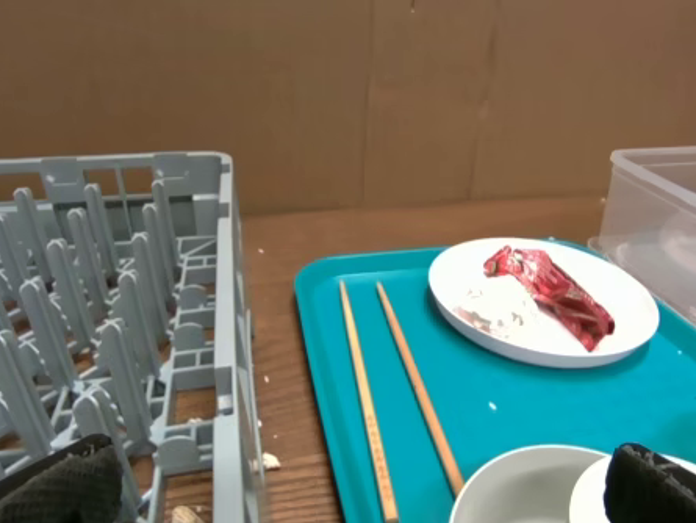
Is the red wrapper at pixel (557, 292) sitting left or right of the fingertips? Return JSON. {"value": "right"}
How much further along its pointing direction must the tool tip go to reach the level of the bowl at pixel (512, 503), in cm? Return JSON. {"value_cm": 10.4}
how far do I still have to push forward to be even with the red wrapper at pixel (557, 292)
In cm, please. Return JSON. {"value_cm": 31.6}
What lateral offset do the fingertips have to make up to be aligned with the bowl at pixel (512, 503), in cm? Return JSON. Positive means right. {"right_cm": 7.1}
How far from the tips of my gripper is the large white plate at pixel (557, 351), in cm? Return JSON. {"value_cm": 32.3}
